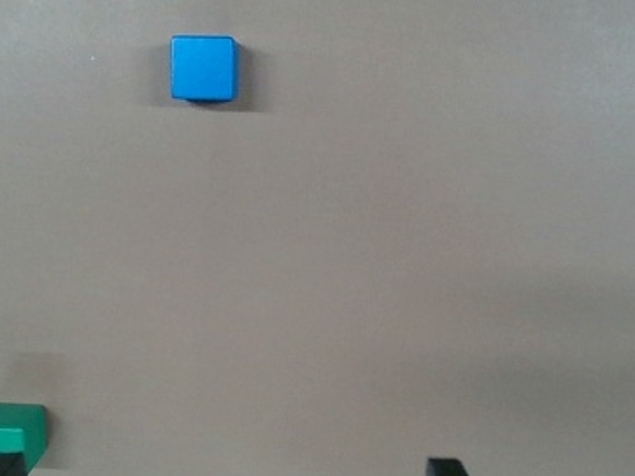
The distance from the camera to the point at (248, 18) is 572 millimetres.
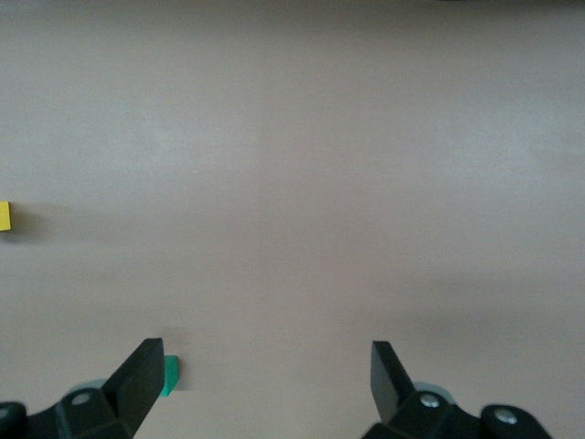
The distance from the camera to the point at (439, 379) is 622 millimetres.
